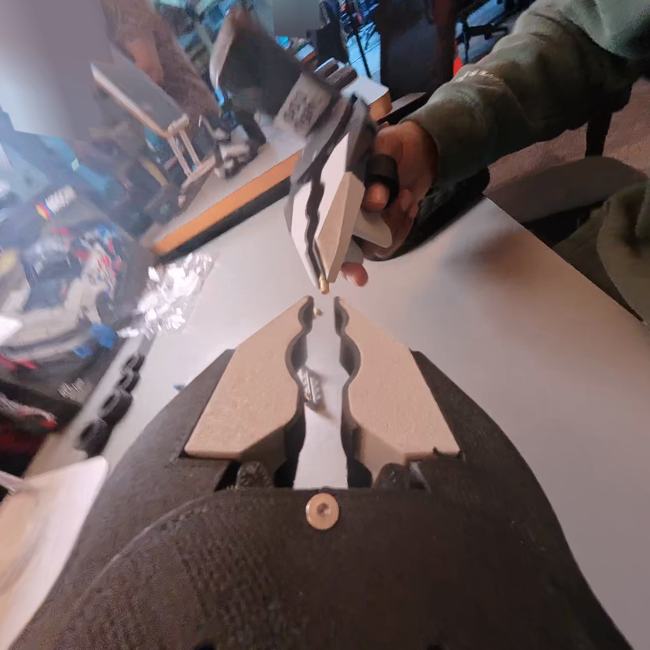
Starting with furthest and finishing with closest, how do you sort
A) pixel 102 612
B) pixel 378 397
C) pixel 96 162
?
pixel 96 162 → pixel 378 397 → pixel 102 612

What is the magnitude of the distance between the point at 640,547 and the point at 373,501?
172 mm

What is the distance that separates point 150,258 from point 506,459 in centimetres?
78.7

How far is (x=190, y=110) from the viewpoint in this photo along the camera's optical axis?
1.406 meters

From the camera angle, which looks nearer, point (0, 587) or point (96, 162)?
point (0, 587)

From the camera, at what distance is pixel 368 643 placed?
0.037 meters

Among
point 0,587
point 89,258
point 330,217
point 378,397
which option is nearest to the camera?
point 378,397

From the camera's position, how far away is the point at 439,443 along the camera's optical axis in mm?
66

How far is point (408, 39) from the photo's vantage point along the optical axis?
0.838m

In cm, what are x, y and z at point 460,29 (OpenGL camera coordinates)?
(136.8, 297.6, -275.1)

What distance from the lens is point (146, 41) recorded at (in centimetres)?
117.5

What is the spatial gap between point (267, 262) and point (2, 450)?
1.883 ft

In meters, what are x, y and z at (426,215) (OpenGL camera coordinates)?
(0.116, 0.126, -0.312)

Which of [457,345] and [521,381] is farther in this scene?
[457,345]

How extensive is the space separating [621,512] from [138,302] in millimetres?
749

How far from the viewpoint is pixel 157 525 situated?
49mm

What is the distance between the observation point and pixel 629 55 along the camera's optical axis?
0.664ft

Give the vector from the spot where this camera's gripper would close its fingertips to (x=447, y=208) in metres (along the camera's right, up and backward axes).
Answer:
(0.141, 0.120, -0.161)

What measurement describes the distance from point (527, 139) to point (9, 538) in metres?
0.710

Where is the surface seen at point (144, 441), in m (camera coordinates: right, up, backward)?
(-0.044, -0.028, -0.066)

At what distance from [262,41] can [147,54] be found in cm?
159.2

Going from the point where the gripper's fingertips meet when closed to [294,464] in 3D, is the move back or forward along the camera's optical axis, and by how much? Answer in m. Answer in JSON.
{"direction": "forward", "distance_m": 0.076}

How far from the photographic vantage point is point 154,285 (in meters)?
0.604

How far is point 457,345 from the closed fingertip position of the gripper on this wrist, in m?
0.136

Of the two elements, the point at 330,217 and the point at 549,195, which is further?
the point at 549,195

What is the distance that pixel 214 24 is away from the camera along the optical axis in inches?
150.80

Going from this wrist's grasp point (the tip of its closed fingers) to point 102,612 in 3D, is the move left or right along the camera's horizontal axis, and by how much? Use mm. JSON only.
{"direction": "left", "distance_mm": 32}
